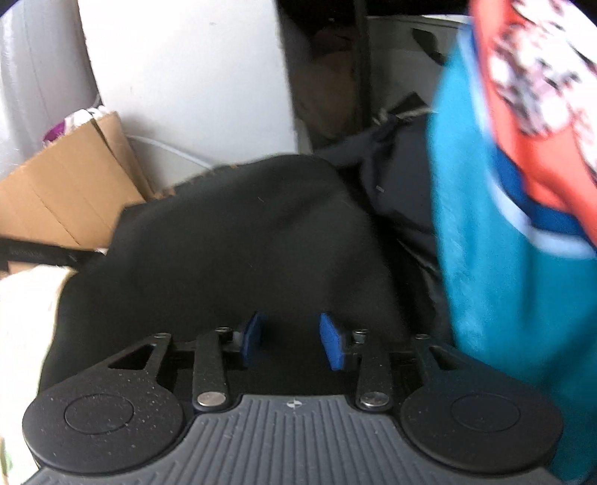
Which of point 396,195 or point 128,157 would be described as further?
point 128,157

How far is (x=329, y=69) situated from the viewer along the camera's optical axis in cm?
47.7

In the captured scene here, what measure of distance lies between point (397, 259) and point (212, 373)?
0.188 meters

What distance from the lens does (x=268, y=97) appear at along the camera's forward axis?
0.915 feet

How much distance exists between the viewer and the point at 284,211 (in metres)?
0.224

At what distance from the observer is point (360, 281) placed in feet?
0.600

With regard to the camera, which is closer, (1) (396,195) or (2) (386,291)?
(2) (386,291)

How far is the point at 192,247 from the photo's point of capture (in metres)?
0.185

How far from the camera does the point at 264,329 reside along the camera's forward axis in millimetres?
144

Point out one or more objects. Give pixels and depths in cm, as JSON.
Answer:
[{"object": "teal cloth", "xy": [496, 261], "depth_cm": 9.8}]

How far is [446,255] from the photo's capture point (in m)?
0.126

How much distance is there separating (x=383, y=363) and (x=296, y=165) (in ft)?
0.758

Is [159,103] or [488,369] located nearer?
[488,369]

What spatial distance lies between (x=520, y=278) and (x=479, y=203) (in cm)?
3.8

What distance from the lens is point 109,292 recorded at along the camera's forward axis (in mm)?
156

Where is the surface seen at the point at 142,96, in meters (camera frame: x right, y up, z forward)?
(-0.185, 0.189, 0.256)

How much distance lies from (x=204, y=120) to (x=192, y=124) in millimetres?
16

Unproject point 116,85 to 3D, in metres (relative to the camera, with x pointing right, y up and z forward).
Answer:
(-0.221, 0.206, 0.240)
